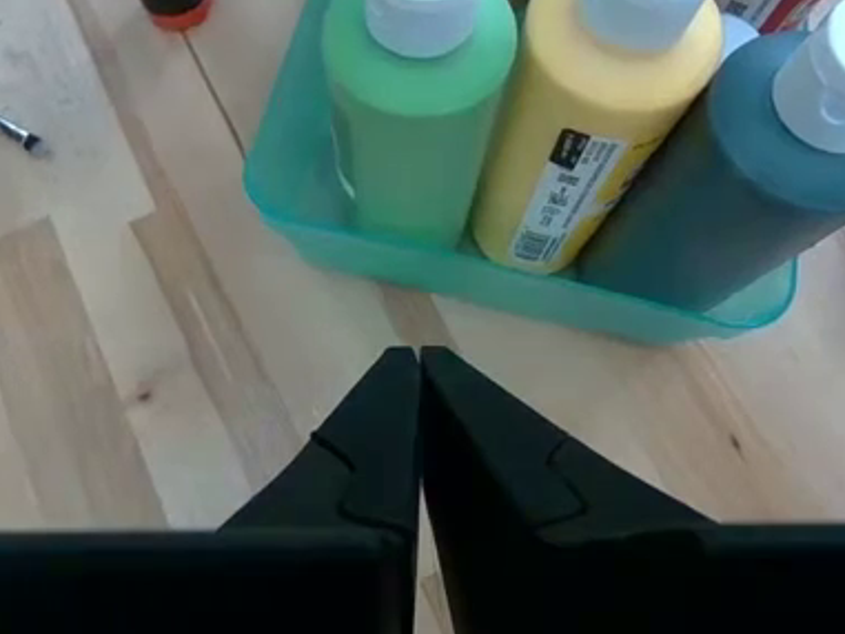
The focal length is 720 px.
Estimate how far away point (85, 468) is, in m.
0.28
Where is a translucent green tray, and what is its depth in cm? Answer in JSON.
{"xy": [289, 178], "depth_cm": 29.2}
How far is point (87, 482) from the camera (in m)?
0.28
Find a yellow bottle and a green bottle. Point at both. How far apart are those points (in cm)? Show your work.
Yellow bottle: at (619, 58), depth ≈ 17.0 cm
Green bottle: at (418, 29), depth ≈ 15.9 cm
Gap across the image ≈ 4.9 cm
Depth gap = 17.0 - 15.9 = 1.1 cm
Distance = sqrt(gap across the image^2 + depth gap^2) = sqrt(4.9^2 + 1.1^2) = 5.0 cm
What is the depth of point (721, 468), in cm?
27.3
